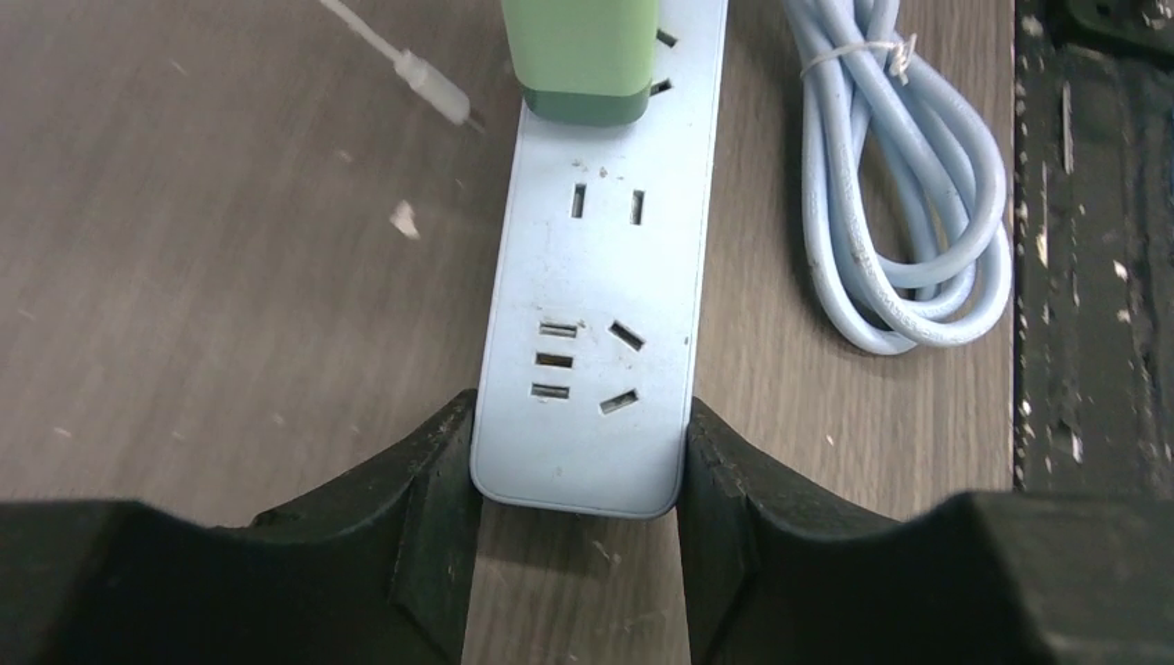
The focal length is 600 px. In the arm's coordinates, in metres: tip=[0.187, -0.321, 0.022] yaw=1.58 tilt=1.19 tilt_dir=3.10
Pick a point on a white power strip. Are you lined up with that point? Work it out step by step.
White power strip: at (584, 398)
Going straight down, the gripper lands at: (576, 408)
Error right in the picture ≈ -0.001 m
Error up in the picture ≈ -0.004 m
Picture right, in the arm's axes = (cos(yaw), sin(yaw)) = (cos(1.58), sin(1.58)) = (-0.009, 1.000)
Picture up, in the arm's axes = (-sin(yaw), cos(yaw)) = (-1.000, -0.009)
Move = error right × picture right + error up × picture up = -0.001 × (-0.009, 1.000) + (-0.004) × (-1.000, -0.009) = (0.004, -0.001) m
Goal = tip + move = (0.187, -0.321) + (0.004, -0.001) = (0.191, -0.322) m
Distance to move = √(0.004² + (-0.001)²) = 0.004 m
Lined up (within 0.02 m)? 0.004 < 0.02, so yes
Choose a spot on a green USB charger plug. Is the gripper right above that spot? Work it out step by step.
Green USB charger plug: at (580, 40)
Going straight down, the gripper lands at: (576, 408)
Error right in the picture ≈ -0.007 m
Error up in the picture ≈ 0.053 m
Picture right, in the arm's axes = (cos(yaw), sin(yaw)) = (cos(1.58), sin(1.58)) = (-0.009, 1.000)
Picture up, in the arm's axes = (-sin(yaw), cos(yaw)) = (-1.000, -0.009)
Move = error right × picture right + error up × picture up = -0.007 × (-0.009, 1.000) + 0.053 × (-1.000, -0.009) = (-0.053, -0.007) m
Goal = tip + move = (0.187, -0.321) + (-0.053, -0.007) = (0.134, -0.328) m
Distance to move = √((-0.053)² + (-0.007)²) = 0.053 m
Lined up (within 0.02 m)? 0.053 ≥ 0.02, so no
